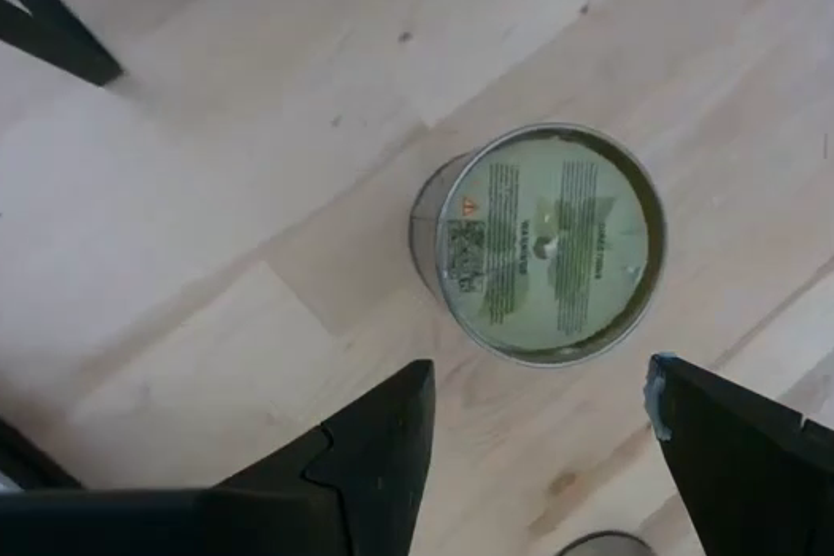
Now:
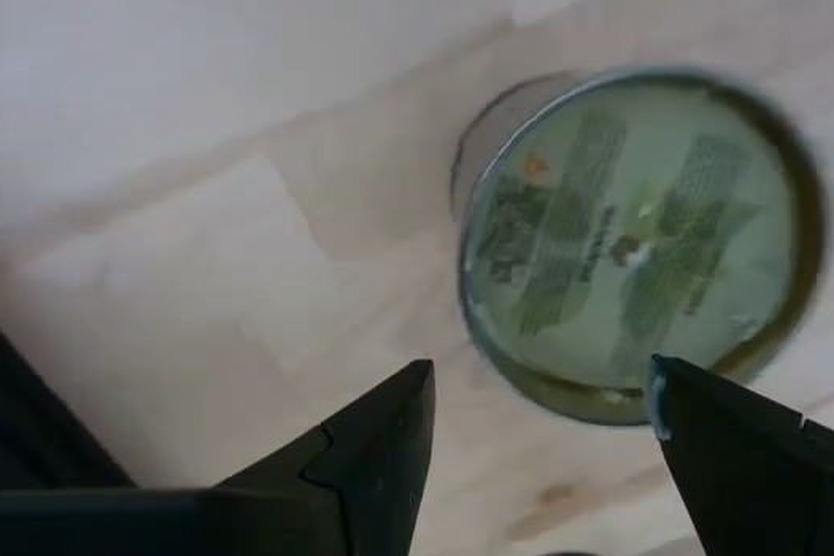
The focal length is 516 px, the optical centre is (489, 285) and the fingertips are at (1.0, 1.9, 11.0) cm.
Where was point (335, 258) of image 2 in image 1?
[335, 328]
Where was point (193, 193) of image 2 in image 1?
[209, 309]
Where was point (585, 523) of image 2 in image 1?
[594, 503]
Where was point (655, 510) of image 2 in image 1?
[646, 474]
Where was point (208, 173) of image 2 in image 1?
[220, 291]
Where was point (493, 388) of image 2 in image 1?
[483, 404]
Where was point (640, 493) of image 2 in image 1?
[629, 463]
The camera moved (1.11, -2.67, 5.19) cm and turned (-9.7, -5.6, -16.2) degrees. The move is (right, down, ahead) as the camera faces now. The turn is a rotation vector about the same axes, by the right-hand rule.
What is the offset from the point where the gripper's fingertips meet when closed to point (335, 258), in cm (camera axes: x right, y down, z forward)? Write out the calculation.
Match in image 1: (335, 328)
Lens distortion: small
With the camera's turn undone = (335, 328) rotated by (9.7, 5.6, 16.2) degrees = (394, 205)
Disparity in x = 394 - 335 = 59 px
Pixels from centre = 394 - 489 = -95 px
Depth = (focal length * move right - pixels from centre * move ahead) / disparity = (516 * 1.11 - (-95) * 5.19) / 59 = (572.76 - (-493.05)) / 59 = 1065.81 / 59 = 18.1 cm
Right of the camera = (x - centre x) * depth / focal length = (335 - 489) * 18.1 / 516 = -5.4 cm
Down from the camera = (y - centre y) * depth / focal length = (258 - 285) * 18.1 / 516 = -0.9 cm
From the fingertips = (right, down, depth) - fingertips = (-5.4, -0.9, 18.1) - (1.0, 1.9, 11.0) = (-6.4, -2.8, 7.1) cm
Between the fingers? no
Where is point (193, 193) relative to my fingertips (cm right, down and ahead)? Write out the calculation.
Match in image 1: (209, 309)
Lens distortion: small
With the camera's turn undone = (209, 309) rotated by (9.7, 5.6, 16.2) degrees = (283, 153)
Disparity in x = 283 - 193 = 90 px
Pixels from centre = 283 - 489 = -206 px
Depth = (focal length * move right - pixels from centre * move ahead) / disparity = (516 * 1.11 - (-206) * 5.19) / 90 = (572.76 - (-1069.14)) / 90 = 1641.9 / 90 = 18.2 cm
Right of the camera ≈ -10.6 cm
Down from the camera ≈ -3.3 cm
From the fingertips = (right, down, depth) - fingertips = (-10.6, -3.3, 18.2) - (1.0, 1.9, 11.0) = (-11.6, -5.2, 7.2) cm
Between the fingers? no
